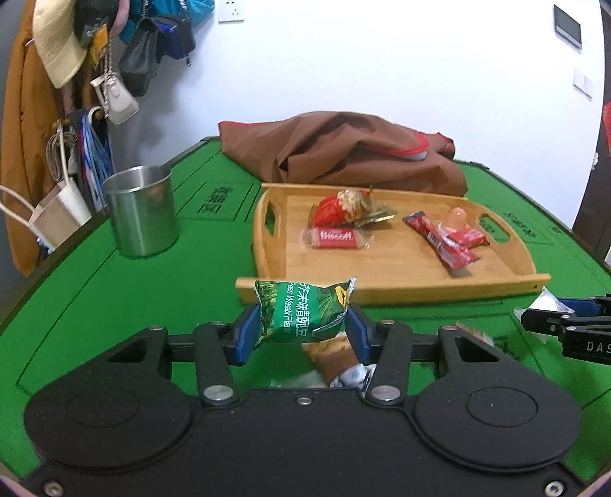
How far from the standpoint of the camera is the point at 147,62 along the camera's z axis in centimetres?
49.7

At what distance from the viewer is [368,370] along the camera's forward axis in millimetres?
180

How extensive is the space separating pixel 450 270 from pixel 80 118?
873 millimetres

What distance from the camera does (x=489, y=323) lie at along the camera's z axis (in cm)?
24.0

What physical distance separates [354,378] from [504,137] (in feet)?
3.61

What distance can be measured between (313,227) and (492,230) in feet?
1.10

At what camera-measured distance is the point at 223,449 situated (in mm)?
42

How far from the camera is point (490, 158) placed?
0.89 m

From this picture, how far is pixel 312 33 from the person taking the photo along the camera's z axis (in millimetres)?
713

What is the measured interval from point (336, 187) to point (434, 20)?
30.45 inches

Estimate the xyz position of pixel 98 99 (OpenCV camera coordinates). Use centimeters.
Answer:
(-53.5, -36.7, 52.8)

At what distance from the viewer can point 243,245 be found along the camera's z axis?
344 millimetres

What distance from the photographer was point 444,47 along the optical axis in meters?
0.70

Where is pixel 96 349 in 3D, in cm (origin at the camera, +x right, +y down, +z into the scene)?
(-18.0, 9.4, 18.5)

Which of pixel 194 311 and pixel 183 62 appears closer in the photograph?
pixel 194 311

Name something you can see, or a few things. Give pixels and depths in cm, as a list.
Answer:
- steel cup (141, 210): 28.1 cm
- green wasabi-pea packet (302, 312): 14.4 cm
- red Biscoff pack (336, 237): 33.5 cm
- green table (114, 306): 23.2 cm
- red-and-gold wrapped sweet (341, 206): 34.7 cm
- brown cloth bag (343, 152): 42.3 cm

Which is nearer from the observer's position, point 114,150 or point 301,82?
point 301,82

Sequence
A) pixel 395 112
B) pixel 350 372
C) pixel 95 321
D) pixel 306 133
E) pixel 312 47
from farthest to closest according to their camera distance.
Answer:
pixel 395 112 → pixel 312 47 → pixel 306 133 → pixel 95 321 → pixel 350 372
